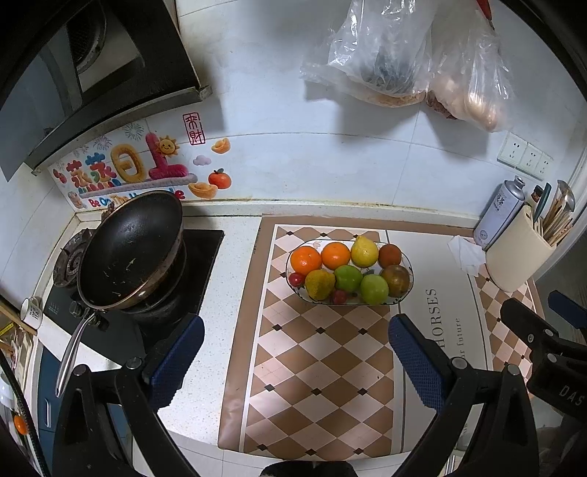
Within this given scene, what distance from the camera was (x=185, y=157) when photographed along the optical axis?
18.25 inches

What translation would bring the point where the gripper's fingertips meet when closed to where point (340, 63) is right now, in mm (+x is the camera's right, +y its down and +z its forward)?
(52, -248, 59)

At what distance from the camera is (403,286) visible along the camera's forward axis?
0.39 meters

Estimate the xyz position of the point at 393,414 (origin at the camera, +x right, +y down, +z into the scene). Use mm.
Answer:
(174, 294, 294)

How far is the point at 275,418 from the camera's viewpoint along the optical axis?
1.003 ft

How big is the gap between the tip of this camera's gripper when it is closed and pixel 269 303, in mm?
325

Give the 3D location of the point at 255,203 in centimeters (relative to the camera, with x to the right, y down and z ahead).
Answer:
(-10.4, -11.9, 56.6)

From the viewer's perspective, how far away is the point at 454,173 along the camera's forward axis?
0.43 meters

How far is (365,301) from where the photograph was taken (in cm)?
39.5

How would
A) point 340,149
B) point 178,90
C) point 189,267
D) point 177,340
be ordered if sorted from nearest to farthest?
1. point 177,340
2. point 178,90
3. point 340,149
4. point 189,267

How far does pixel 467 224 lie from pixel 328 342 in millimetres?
546

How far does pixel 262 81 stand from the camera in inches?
12.72

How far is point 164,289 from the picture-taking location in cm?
38.9

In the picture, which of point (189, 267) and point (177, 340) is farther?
point (189, 267)

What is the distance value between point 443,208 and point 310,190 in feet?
1.24

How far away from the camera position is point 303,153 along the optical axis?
0.45 meters

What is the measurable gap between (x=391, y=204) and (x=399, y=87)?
13.72 inches

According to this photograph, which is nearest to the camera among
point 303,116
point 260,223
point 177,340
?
point 177,340

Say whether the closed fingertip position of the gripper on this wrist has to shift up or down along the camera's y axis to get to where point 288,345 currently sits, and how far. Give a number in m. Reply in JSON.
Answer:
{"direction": "down", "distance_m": 0.142}

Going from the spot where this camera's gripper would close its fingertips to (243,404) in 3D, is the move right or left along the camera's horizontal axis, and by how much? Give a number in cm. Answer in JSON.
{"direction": "left", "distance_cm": 9.2}

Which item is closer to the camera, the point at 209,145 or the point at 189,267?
the point at 209,145

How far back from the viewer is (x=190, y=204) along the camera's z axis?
58.0 cm

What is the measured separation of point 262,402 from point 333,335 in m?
0.18

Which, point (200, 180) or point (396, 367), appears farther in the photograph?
point (200, 180)

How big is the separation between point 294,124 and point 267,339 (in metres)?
0.42

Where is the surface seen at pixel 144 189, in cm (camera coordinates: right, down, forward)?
(-44.8, -17.6, 54.4)

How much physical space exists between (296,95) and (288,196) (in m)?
0.26
